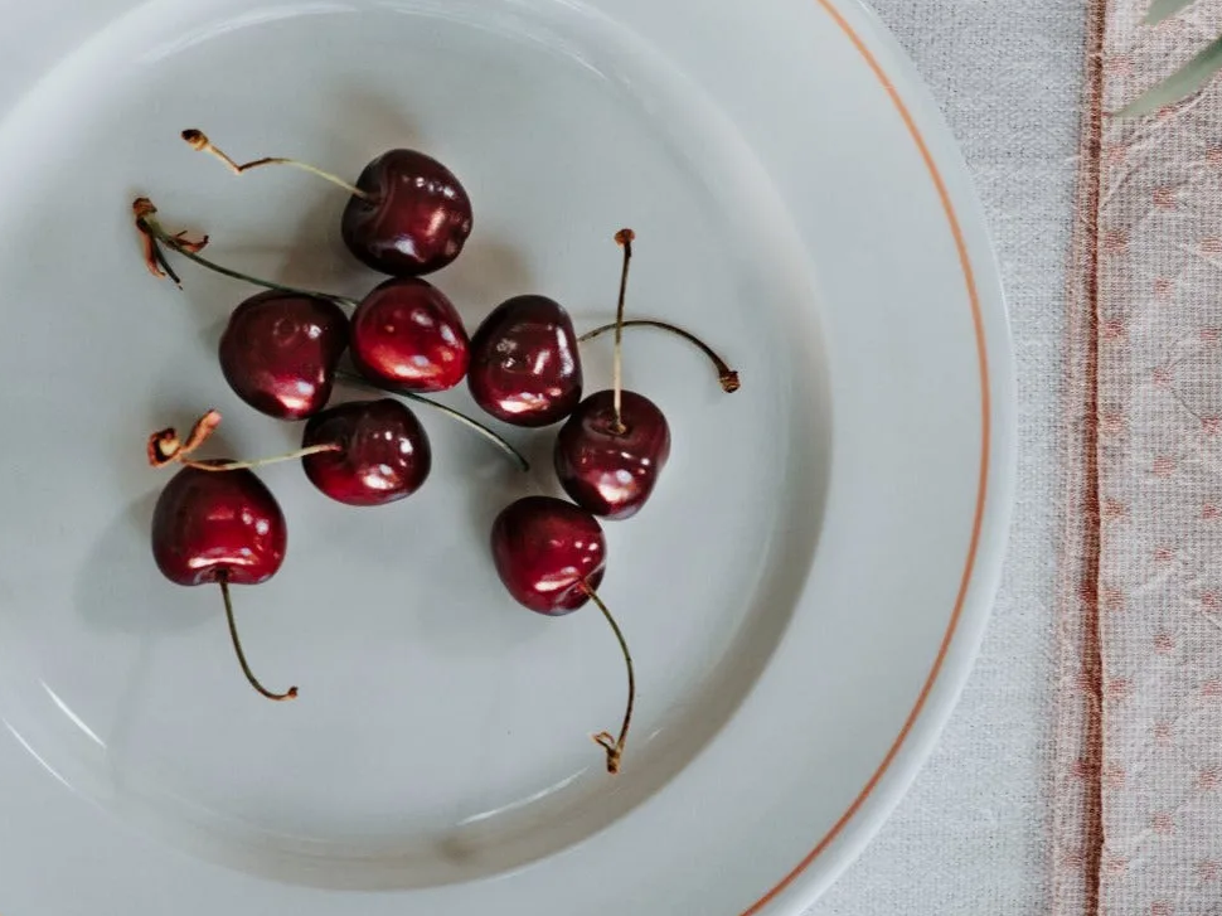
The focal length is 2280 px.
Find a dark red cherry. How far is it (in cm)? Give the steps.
Pixel: (525, 363)
Opposite edges: (525, 296), (527, 426)
Size in the image = √((527 - 525)² + (426 - 296)²) = 130 px
Physical size ≈ 2.5 cm
Depth = focal length · physical size / size in the image = 2280 · 2.5 / 130 = 43.8 cm
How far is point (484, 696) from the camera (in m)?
0.46
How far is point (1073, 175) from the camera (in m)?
0.47
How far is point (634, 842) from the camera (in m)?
0.45
